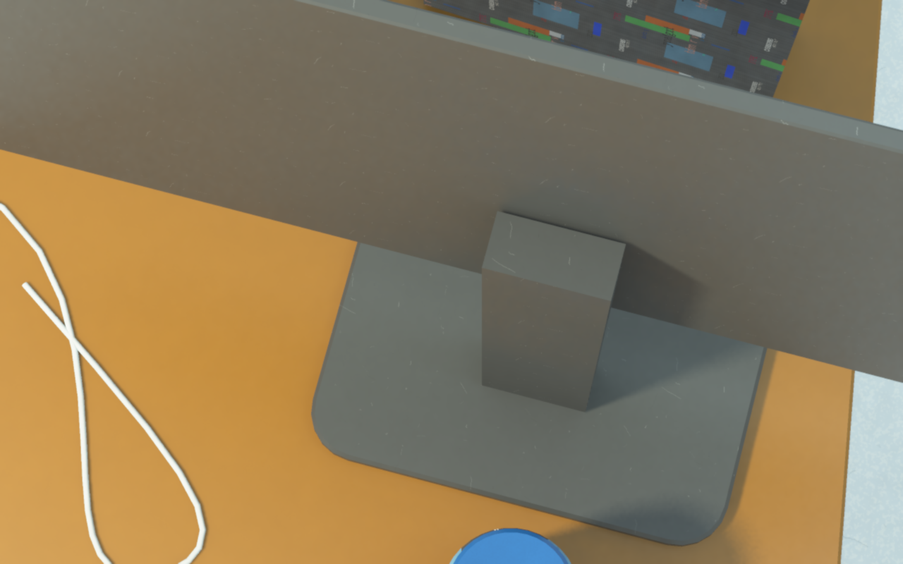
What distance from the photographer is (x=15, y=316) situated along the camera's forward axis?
4.428ft

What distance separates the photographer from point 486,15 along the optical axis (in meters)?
1.367

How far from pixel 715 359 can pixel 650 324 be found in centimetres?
3.8

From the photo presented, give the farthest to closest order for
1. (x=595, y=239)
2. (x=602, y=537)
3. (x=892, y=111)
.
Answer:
(x=892, y=111)
(x=602, y=537)
(x=595, y=239)

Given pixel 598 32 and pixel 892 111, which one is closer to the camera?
pixel 598 32

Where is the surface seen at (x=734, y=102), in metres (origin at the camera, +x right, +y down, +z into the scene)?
(0.094, -0.060, 0.860)

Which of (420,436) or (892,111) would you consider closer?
(420,436)

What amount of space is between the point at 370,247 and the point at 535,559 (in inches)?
8.62

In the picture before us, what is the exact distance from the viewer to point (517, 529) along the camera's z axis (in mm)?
1211

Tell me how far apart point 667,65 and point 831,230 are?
15.25 inches

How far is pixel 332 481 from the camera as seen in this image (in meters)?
1.329

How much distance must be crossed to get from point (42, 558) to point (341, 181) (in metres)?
0.332

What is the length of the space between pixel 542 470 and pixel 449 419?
0.179 feet

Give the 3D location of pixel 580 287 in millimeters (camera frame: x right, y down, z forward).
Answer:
(53, 2, 1063)

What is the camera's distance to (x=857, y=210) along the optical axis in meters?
0.935

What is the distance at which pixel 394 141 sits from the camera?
1012mm

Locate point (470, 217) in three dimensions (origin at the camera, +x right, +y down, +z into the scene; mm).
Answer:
(8, -28, 1100)

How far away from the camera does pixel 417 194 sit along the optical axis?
108.5 centimetres

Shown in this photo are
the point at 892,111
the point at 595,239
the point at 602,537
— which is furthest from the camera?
the point at 892,111

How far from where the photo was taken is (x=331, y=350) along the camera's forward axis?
1.334m

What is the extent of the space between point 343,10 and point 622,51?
19.51 inches

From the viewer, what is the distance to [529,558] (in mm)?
1206
